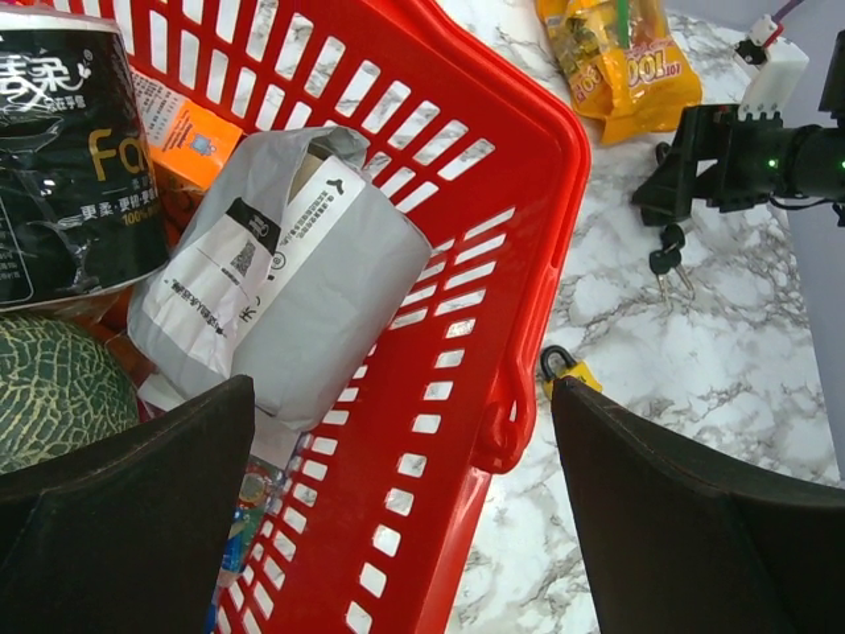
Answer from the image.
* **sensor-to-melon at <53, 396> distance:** 20.3 centimeters.
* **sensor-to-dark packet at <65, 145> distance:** 19.2 centimeters.
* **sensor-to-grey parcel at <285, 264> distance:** 22.7 centimeters.
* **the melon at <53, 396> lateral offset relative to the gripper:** Left: 14.2 centimeters.
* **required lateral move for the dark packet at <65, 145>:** Left.
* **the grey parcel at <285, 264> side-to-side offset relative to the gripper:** Left: 5.5 centimeters.
